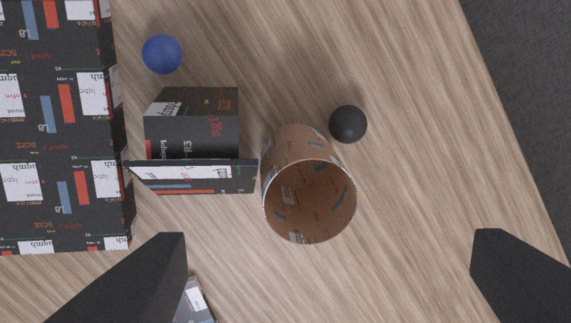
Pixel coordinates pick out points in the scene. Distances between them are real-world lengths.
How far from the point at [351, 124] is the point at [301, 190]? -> 0.104 meters
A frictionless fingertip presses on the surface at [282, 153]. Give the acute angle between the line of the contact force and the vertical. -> 90 degrees
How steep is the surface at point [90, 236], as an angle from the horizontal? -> 0 degrees
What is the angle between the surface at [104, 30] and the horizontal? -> 90 degrees
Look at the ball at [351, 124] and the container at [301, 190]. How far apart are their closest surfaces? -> 0.007 meters
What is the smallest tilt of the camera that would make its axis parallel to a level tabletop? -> 68 degrees
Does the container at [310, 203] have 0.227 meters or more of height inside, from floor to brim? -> no
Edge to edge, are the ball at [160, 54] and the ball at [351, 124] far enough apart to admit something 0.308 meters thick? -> no
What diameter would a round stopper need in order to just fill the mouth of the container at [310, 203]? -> 0.085 meters
